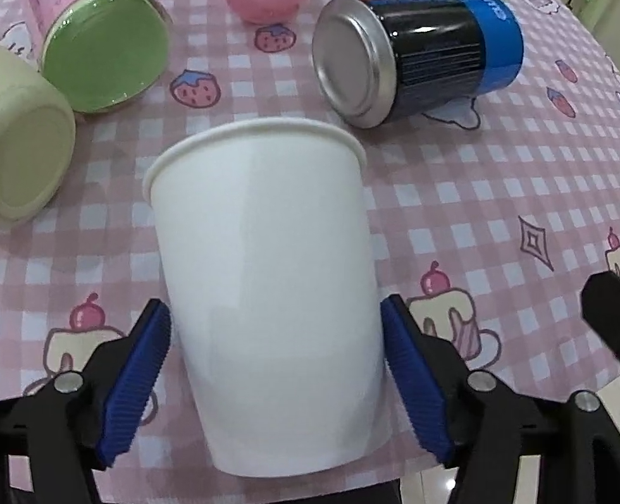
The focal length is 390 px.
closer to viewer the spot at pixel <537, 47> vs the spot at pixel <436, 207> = the spot at pixel <436, 207>
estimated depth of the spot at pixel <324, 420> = 3.6 in
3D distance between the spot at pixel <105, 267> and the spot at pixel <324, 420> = 4.1 in
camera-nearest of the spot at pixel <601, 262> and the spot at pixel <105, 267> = the spot at pixel <105, 267>
